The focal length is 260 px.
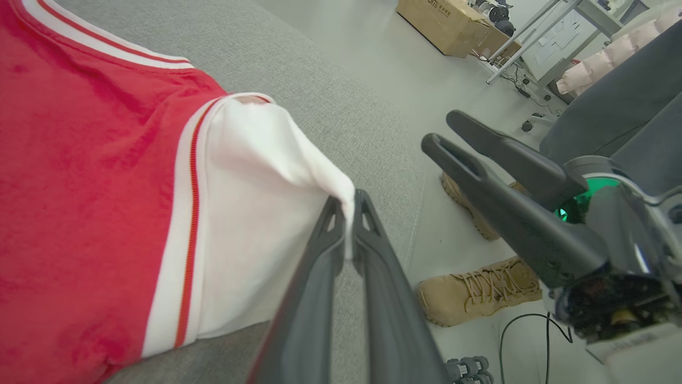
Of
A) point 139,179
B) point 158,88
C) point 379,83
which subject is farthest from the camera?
point 379,83

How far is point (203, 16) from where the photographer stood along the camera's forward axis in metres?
0.287

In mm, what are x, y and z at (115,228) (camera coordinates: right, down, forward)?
(-115, 22, 128)

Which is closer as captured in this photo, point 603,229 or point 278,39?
point 603,229

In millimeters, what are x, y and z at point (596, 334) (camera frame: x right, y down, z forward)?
(94, 55, 90)

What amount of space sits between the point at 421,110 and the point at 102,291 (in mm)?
1424

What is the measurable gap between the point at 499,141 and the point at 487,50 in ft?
9.742

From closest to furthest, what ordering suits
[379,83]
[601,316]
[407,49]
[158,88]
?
[601,316] < [158,88] < [379,83] < [407,49]

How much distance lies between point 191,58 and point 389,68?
1.430 metres

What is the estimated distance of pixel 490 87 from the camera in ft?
6.830

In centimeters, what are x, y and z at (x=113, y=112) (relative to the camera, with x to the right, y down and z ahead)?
(-14.4, -4.6, 15.9)

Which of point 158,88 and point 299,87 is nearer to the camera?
point 158,88

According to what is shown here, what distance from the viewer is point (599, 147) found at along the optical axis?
58.6 cm

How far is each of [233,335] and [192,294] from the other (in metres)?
0.033

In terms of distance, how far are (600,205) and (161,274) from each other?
211 mm

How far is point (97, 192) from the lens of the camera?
0.134 metres

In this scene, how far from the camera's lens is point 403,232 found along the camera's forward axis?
24.1cm

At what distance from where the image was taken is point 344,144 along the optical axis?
26.8cm

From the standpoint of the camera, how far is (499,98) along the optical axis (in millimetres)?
2020

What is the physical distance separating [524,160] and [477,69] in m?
2.537

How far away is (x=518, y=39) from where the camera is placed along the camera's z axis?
8.371 feet

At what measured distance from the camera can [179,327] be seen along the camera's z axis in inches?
4.68

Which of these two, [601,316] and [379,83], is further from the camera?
[379,83]
